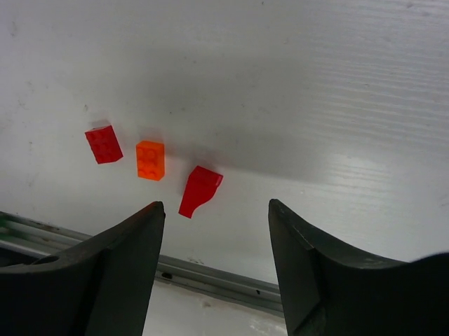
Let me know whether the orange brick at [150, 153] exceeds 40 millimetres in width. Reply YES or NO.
NO
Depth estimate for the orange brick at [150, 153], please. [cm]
The distance from the camera to the orange brick at [150, 153] is 17.9 centimetres.
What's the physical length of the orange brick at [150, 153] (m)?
The overall length of the orange brick at [150, 153] works out to 0.025 metres.
